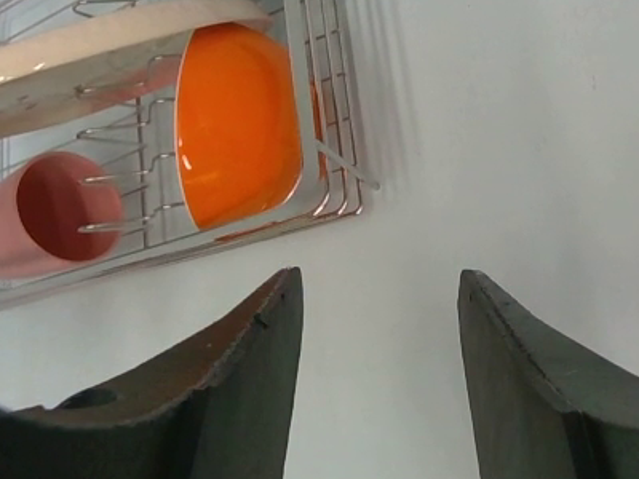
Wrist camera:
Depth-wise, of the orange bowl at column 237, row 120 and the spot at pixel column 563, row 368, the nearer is the spot at pixel column 563, row 368.
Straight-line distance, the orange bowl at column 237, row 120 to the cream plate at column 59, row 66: 2.9 inches.
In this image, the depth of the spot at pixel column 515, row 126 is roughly 13.1 inches.
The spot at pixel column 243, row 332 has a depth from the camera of 4.0 inches.
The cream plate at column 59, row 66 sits 10.1 inches from the camera.
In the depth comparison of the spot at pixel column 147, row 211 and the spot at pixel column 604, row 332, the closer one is the spot at pixel column 604, row 332.
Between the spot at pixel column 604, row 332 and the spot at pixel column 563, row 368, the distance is 9.6 inches.
